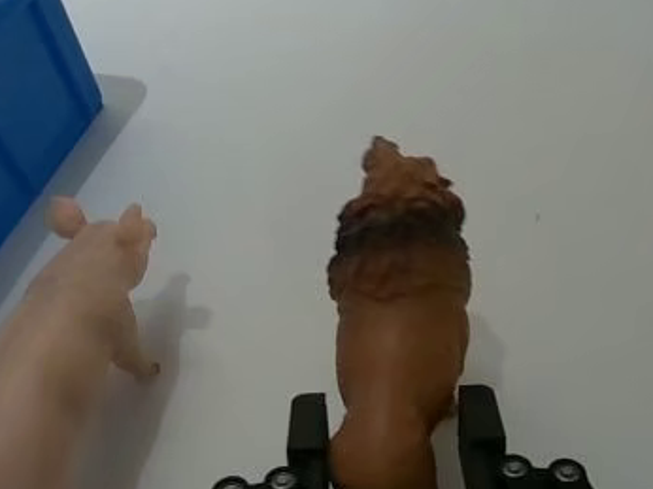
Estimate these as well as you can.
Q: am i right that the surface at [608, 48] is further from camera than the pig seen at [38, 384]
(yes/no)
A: Yes.
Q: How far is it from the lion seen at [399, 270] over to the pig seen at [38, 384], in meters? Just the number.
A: 0.087
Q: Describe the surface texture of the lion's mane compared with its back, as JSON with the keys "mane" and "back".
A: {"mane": "rough and shaggy", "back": "smooth"}
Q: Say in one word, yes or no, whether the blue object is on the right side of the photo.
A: No
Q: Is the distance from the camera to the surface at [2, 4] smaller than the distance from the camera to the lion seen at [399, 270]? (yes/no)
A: No.
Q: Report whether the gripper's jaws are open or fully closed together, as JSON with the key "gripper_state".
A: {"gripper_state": "open"}
